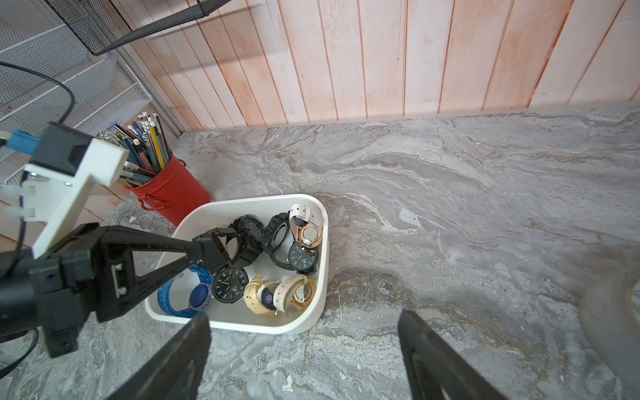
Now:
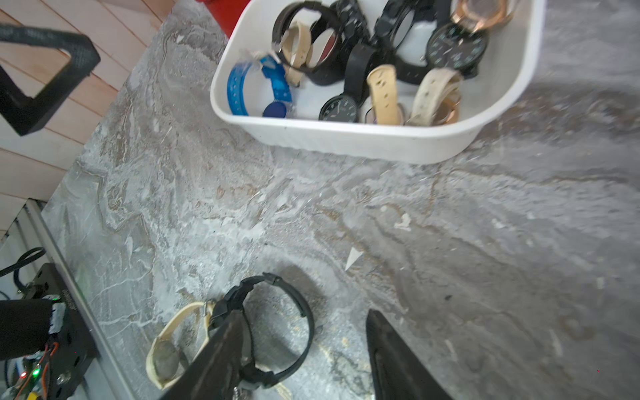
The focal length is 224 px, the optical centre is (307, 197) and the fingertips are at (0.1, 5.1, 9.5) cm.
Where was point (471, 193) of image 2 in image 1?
[327, 352]
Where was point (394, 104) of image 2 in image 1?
[259, 306]
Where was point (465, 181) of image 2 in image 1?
[323, 342]
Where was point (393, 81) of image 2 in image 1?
[255, 294]
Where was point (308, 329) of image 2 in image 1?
out of view
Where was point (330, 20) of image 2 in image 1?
[235, 233]
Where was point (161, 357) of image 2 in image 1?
out of view
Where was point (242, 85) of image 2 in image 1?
[168, 292]
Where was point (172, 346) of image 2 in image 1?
out of view
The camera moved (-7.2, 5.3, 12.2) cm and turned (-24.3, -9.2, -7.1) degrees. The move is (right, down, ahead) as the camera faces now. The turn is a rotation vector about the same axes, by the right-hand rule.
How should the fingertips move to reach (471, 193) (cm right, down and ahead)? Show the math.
Same point in image 1: (327, 352)
Lens distortion: small
With the camera's turn undone = (327, 352) rotated by (24.3, 9.2, 7.1) degrees = (347, 243)
Disparity in x = 347 - 471 = -124 px
Pixels from centre = 347 - 307 = 40 px
Depth = (focal length * move right - pixels from centre * move ahead) / disparity = (224 * (-7.2) - 40 * 12.2) / (-124) = (-1612.8 - 488) / (-124) = -2100.8 / (-124) = 16.9 cm
Right of the camera = (x - centre x) * depth / focal length = (471 - 307) * 16.9 / 224 = 12.4 cm
Down from the camera = (y - centre y) * depth / focal length = (193 - 197) * 16.9 / 224 = -0.3 cm
From the fingertips = (right, down, depth) - fingertips = (12.4, -0.3, 16.9) - (0.1, 5.1, 9.5) = (12.3, -5.4, 7.4) cm
Between the fingers? no
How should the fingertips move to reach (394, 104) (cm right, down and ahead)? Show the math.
Same point in image 1: (259, 306)
Lens distortion: small
With the camera's turn undone = (259, 306) rotated by (24.3, 9.2, 7.1) degrees = (293, 199)
Disparity in x = 293 - 394 = -101 px
Pixels from centre = 293 - 307 = -14 px
Depth = (focal length * move right - pixels from centre * move ahead) / disparity = (224 * (-7.2) - (-14) * 12.2) / (-101) = (-1612.8 - (-170.8)) / (-101) = -1442 / (-101) = 14.3 cm
Right of the camera ~ 5.6 cm
Down from the camera ~ -5.6 cm
From the fingertips = (right, down, depth) - fingertips = (5.6, -5.6, 14.3) - (0.1, 5.1, 9.5) = (5.5, -10.7, 4.8) cm
Between the fingers? no
